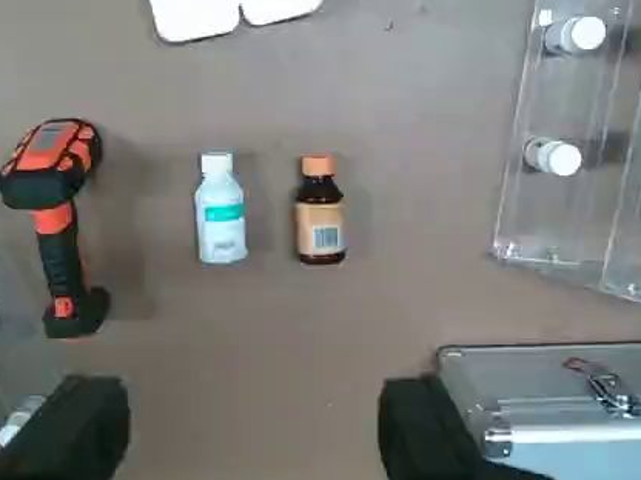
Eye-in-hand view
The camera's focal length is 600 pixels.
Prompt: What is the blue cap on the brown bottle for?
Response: The brown bottle's cap is orange, not blue.

Prompt: From where this photo was taken, how far away is the white medicine bottle seen at 218,208?
Response: 0.537 metres

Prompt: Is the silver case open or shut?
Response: Shut

Prompt: Does the barcode scanner seen at 56,220 appear closer to the camera than the spot at pixel 120,371 in this picture? True or false?
Response: true

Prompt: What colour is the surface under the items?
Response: Brown

Prompt: Range to the brown medicine bottle seen at 319,211?
Response: 0.543 metres

Prompt: Find the distance between the spot at pixel 256,259 and the camera.
Response: 0.595 metres

